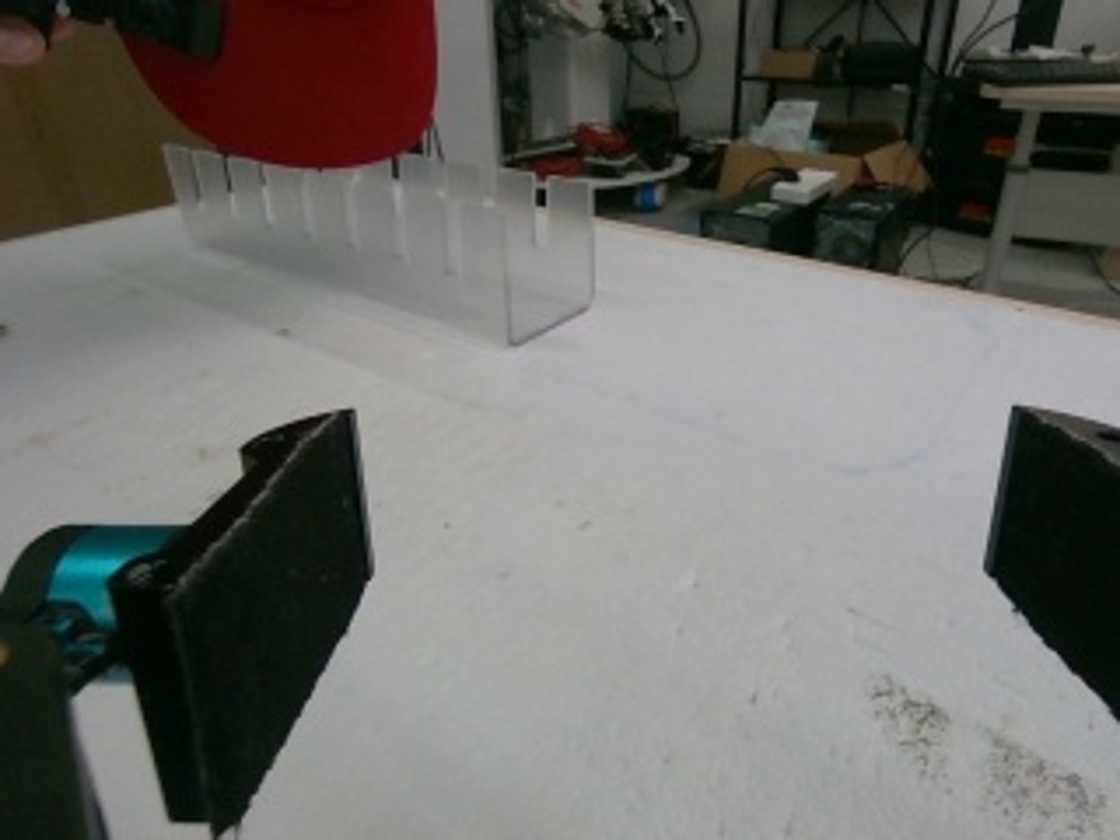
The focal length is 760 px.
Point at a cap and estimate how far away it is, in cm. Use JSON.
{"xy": [313, 92], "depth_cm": 34.8}
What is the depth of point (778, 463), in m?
0.275
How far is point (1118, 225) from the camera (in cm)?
158.5
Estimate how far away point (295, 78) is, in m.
0.342
